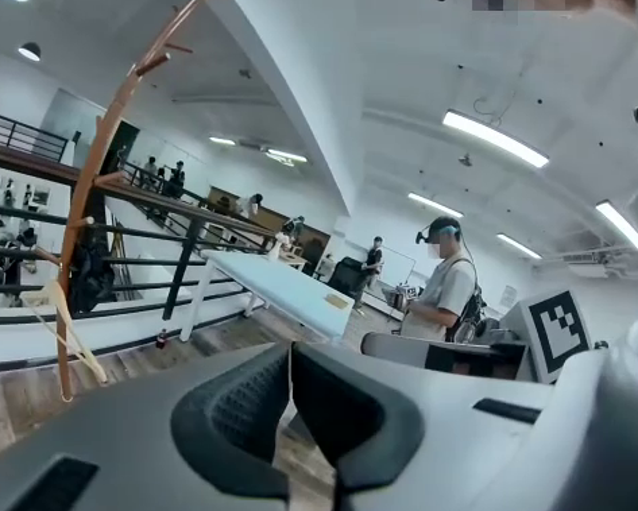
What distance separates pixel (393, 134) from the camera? 3.31 metres
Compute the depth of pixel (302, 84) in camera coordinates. 1.47 metres
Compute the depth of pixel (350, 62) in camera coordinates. 1.88 metres
